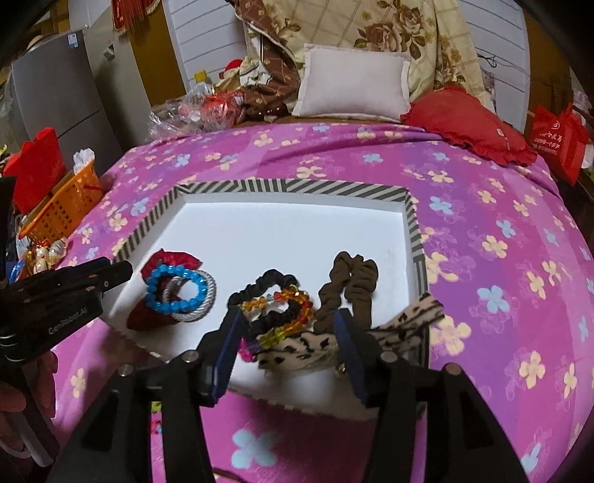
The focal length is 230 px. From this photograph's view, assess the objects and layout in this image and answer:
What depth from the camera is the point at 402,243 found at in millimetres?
211

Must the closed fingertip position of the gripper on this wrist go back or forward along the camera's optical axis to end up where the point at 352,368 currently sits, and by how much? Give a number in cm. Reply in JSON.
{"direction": "back", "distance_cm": 4.7}

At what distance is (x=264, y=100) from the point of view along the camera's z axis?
0.655 m

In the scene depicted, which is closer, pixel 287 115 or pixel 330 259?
pixel 330 259

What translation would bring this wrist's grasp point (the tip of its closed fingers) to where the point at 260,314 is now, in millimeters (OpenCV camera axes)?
(-21, 10, 39)

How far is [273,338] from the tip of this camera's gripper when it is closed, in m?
0.030

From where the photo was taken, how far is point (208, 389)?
0.064m

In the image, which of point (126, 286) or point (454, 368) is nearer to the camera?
point (454, 368)

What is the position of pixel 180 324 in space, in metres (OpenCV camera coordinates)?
(-0.099, 0.066, 0.190)

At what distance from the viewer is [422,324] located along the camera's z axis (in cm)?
11.6

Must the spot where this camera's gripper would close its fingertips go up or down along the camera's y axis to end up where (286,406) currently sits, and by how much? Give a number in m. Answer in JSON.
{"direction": "down", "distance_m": 0.047}

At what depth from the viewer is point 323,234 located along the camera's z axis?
0.773 ft

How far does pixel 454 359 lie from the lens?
5.02 inches

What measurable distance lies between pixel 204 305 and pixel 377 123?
2.258 ft

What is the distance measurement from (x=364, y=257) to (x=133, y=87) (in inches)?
66.94

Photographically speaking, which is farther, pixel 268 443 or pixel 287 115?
pixel 287 115

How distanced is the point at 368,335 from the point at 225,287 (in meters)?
0.154

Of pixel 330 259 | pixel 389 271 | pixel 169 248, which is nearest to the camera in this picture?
pixel 389 271

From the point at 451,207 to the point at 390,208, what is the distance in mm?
100

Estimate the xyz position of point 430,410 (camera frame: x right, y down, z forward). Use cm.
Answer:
(5.3, 5.8, 5.6)

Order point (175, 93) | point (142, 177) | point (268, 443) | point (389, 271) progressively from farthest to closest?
point (175, 93) > point (142, 177) > point (389, 271) > point (268, 443)

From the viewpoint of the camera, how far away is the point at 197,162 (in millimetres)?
452

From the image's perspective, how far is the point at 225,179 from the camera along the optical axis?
340 mm

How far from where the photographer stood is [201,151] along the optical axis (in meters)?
0.495

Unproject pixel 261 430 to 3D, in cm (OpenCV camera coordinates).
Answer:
(-1.8, 12.3, 12.3)

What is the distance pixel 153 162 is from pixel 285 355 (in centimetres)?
65.8

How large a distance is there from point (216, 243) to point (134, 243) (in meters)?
0.118
